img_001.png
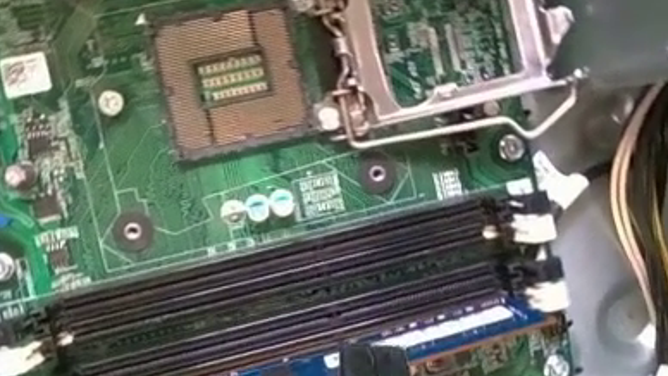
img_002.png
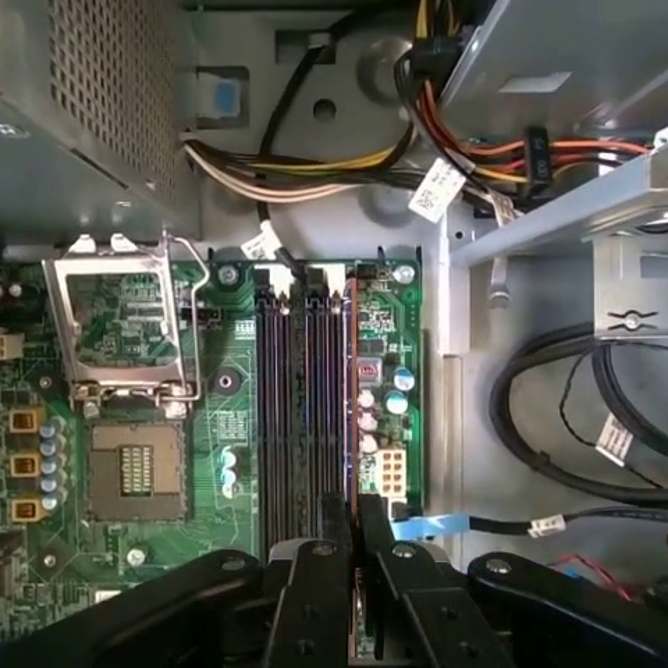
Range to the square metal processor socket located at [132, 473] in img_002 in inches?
8.9
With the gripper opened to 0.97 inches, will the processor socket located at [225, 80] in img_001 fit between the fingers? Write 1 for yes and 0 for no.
0
